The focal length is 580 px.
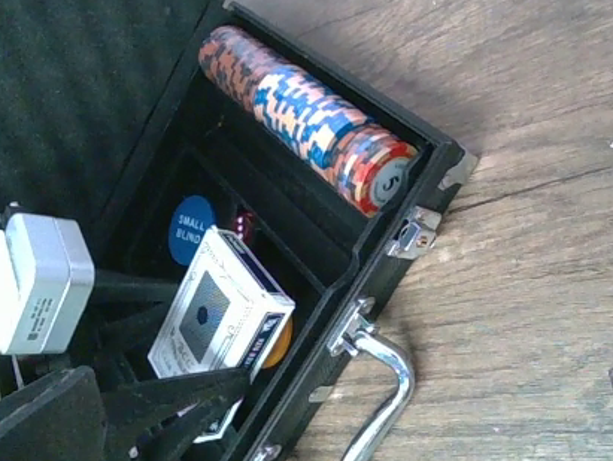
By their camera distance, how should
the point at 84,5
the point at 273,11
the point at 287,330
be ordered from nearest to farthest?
the point at 287,330
the point at 84,5
the point at 273,11

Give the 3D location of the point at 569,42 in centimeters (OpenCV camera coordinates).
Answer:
(12.0, -8.6, 25.1)

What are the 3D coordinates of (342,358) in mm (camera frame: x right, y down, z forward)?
(19, 66, 305)

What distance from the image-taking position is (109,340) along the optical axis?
328 millimetres

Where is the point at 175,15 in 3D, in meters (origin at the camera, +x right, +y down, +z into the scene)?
(-0.085, -0.141, 0.381)

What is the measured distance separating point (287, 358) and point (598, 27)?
0.21 metres

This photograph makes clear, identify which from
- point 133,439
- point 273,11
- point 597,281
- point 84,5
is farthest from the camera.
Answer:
point 273,11

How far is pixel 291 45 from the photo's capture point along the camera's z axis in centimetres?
33.3

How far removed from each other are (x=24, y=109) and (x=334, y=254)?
222mm

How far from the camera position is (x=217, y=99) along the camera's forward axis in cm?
39.4

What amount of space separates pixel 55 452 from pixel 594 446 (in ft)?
0.69

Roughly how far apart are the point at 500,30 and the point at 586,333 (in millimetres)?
150

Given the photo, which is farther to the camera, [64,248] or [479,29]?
[479,29]

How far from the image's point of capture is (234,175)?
0.37 metres

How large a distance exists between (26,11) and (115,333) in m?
0.20

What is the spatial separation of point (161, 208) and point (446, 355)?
0.763 feet

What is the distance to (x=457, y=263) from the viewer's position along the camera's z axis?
10.87 inches

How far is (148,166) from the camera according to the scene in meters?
0.40

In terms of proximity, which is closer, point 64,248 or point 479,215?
point 64,248

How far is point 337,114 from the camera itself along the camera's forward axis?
0.943 ft

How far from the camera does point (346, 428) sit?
1.009 ft

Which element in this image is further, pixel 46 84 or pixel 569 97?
pixel 46 84

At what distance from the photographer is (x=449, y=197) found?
10.95 inches
